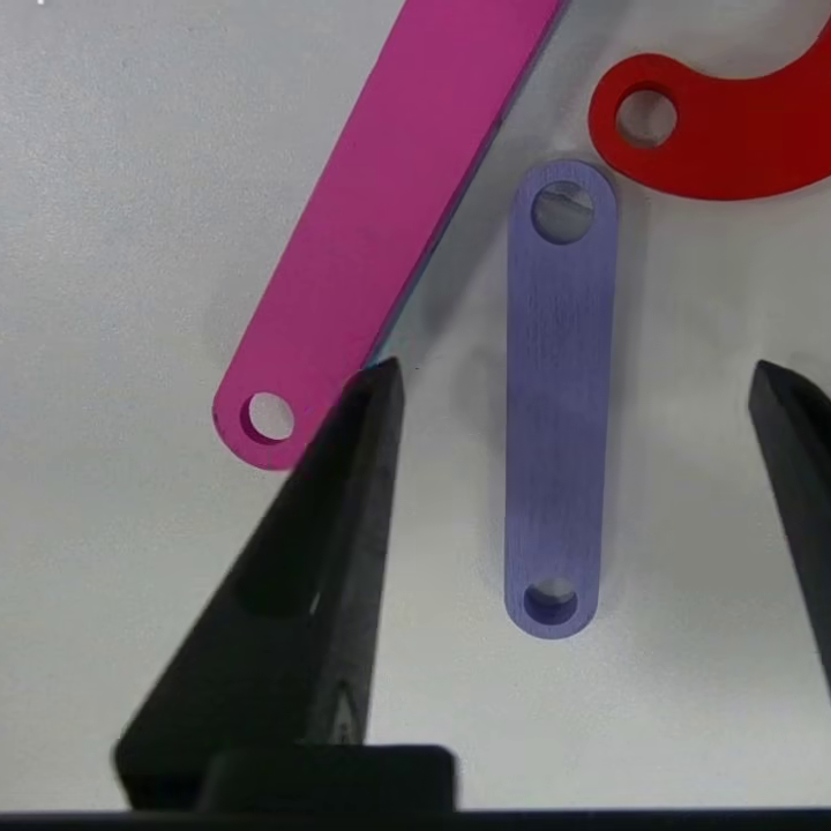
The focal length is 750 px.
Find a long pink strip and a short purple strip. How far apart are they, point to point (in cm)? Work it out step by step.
Long pink strip: pixel (388, 209), depth ~ 11.9 cm
Short purple strip: pixel (558, 404), depth ~ 13.2 cm
Gap across the image ~ 4.2 cm
Depth gap = 13.2 - 11.9 = 1.3 cm
Total distance = sqrt(gap across the image**2 + depth gap**2) = sqrt(4.2**2 + 1.3**2) = 4.4 cm
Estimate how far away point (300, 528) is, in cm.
9.1
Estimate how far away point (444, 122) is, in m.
0.11
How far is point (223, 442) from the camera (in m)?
0.14
